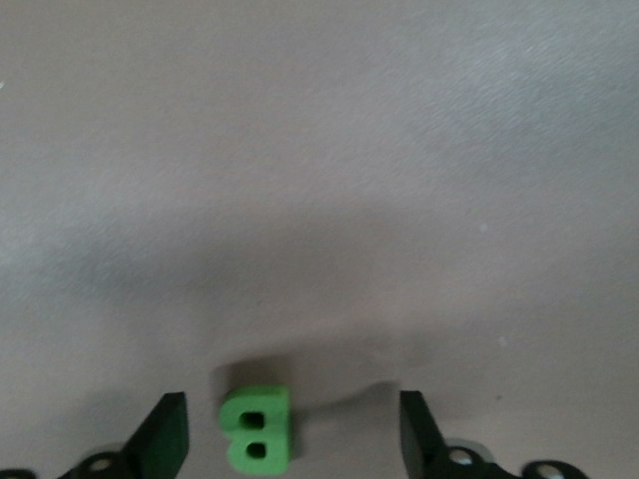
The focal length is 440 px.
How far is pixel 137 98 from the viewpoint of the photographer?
0.509ft

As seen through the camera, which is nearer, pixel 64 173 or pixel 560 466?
pixel 560 466

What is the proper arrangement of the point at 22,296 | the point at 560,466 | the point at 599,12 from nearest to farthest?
the point at 560,466, the point at 599,12, the point at 22,296

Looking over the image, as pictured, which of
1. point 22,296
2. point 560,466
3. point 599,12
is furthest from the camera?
point 22,296

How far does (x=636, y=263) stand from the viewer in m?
0.15

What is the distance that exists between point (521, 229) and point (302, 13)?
0.344 feet

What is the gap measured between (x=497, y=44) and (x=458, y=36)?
0.043ft

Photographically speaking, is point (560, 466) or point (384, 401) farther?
point (384, 401)

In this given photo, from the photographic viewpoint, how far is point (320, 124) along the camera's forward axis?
15.3cm

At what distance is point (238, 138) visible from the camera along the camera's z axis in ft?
0.51

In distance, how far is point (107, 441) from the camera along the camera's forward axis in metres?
0.17

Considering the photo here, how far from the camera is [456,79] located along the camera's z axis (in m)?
0.15

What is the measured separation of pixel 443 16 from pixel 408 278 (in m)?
0.09

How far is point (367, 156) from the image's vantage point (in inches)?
6.02

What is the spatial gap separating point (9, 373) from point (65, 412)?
26 millimetres

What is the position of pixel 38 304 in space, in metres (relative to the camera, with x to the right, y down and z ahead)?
(-0.106, 0.025, 0.166)

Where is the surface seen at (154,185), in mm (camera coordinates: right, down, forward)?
(-59, -19, 158)

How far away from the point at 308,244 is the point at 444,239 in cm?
4.8

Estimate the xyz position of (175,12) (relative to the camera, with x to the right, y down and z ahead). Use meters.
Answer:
(-0.049, -0.078, 0.151)

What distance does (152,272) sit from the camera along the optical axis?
16.2 centimetres

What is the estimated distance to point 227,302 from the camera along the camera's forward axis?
16.2 cm

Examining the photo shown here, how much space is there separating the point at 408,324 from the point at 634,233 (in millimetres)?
84

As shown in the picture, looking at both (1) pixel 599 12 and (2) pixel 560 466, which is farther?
(1) pixel 599 12
